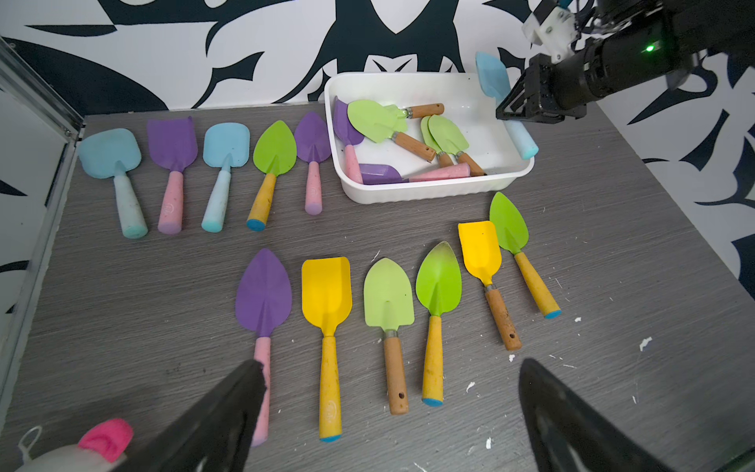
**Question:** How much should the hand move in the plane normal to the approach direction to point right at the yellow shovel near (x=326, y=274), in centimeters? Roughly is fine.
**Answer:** Left: 8 centimeters / down: 14 centimeters

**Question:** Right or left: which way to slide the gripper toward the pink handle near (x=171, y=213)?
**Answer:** Left

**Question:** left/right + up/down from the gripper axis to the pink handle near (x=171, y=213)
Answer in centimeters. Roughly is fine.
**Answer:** Left: 30 centimeters / down: 6 centimeters

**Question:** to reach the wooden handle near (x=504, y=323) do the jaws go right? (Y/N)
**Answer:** Y

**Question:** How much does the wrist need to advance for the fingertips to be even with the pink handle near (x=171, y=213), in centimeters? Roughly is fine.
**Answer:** 28 centimeters

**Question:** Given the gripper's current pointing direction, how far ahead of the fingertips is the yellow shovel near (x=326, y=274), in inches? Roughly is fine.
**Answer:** 10 inches

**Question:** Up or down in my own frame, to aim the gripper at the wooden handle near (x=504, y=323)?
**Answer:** Down

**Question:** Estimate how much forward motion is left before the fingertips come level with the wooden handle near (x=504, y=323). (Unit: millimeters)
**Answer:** 213 millimeters

